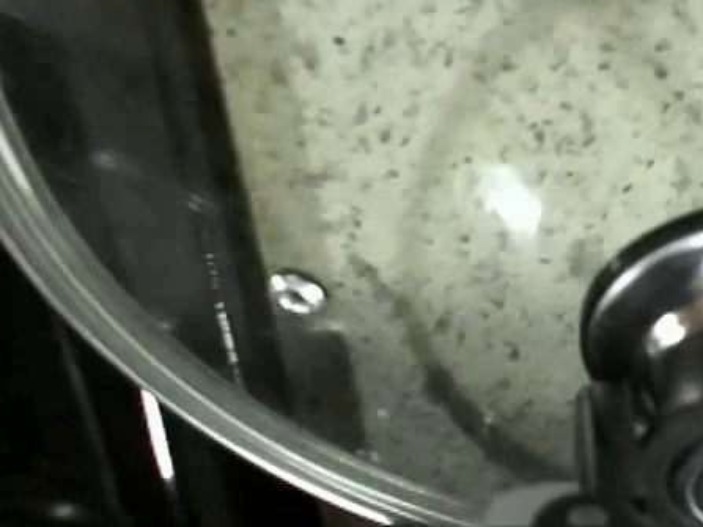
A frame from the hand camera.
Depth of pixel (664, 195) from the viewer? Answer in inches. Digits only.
11.0
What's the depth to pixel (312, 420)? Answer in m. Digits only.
0.337
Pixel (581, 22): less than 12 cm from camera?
No.
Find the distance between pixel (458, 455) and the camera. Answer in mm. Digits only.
327
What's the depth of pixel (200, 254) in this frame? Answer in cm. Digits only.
31.7
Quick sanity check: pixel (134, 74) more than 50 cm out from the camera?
No.
